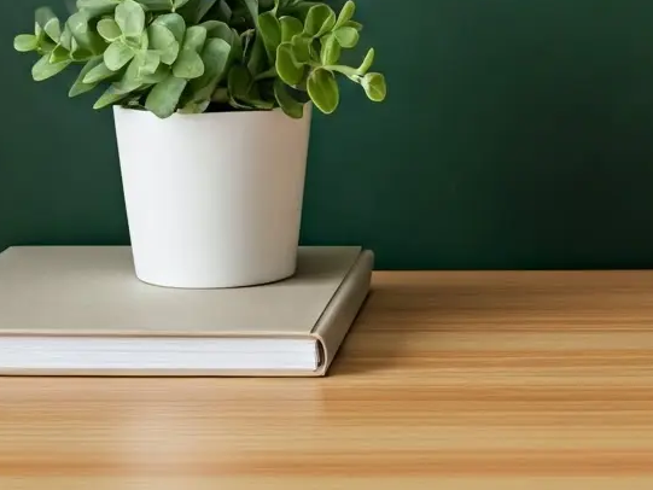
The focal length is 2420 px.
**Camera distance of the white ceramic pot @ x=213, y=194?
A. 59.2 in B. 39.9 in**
B

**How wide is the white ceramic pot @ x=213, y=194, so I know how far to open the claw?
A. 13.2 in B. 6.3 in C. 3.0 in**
C

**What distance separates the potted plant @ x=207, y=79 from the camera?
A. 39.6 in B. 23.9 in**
A

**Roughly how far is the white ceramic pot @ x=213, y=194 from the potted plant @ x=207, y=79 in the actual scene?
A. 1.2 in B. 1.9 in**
B

